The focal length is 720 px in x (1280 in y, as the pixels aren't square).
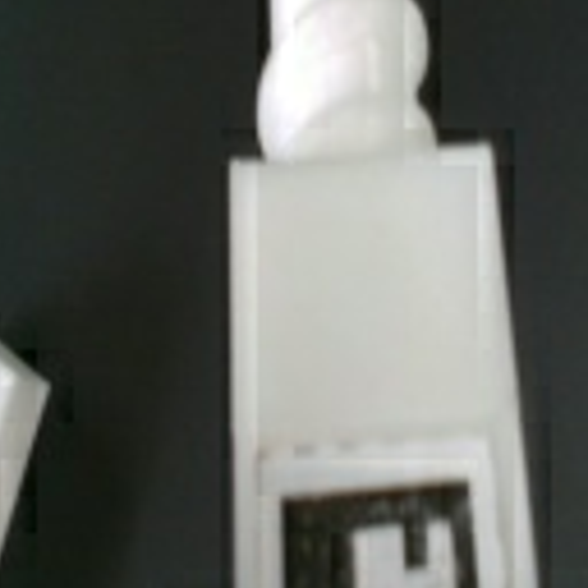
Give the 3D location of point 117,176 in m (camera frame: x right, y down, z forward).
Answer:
(-0.054, -0.020, 0.227)

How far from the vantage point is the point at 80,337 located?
22.2cm

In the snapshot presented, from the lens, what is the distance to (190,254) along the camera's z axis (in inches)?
8.86

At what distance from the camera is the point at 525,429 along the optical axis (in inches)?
8.76

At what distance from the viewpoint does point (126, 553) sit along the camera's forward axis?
0.22 metres

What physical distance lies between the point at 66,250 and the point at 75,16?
42mm

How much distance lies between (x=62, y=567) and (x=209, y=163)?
3.14 inches

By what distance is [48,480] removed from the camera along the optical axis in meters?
0.22

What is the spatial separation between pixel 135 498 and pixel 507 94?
0.14m

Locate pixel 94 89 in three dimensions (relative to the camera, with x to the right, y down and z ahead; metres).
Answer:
(-0.062, -0.036, 0.229)

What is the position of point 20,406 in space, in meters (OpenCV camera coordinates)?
(-0.074, 0.017, 0.202)

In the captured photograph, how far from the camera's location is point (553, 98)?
231 mm

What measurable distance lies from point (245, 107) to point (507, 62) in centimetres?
8.5

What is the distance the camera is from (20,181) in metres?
0.23

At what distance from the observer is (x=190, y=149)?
0.748 ft

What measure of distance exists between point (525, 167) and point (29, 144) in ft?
0.51

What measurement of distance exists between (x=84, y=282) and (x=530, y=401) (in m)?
0.14

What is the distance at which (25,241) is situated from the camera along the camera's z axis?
0.22 meters
